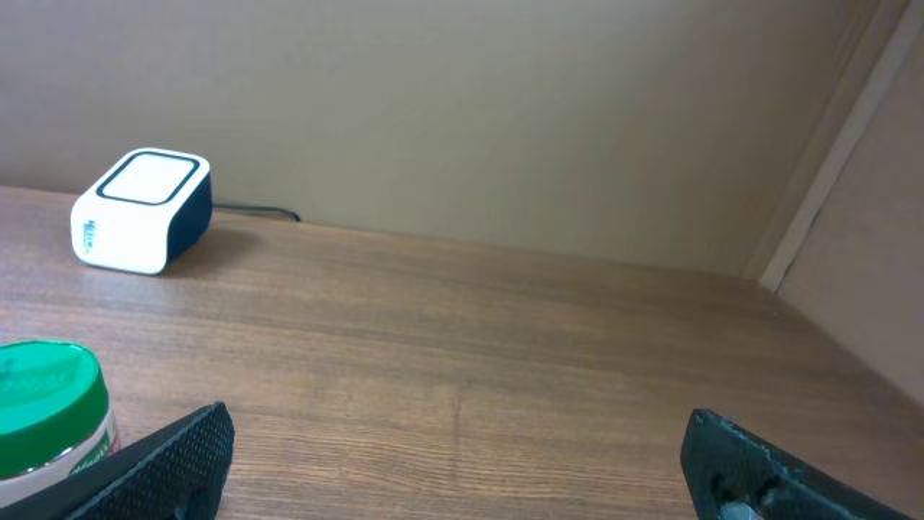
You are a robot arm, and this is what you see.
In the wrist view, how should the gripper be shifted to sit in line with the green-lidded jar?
6.9 inches left and 3.3 inches down.
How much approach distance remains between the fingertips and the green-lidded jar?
3.1 inches.
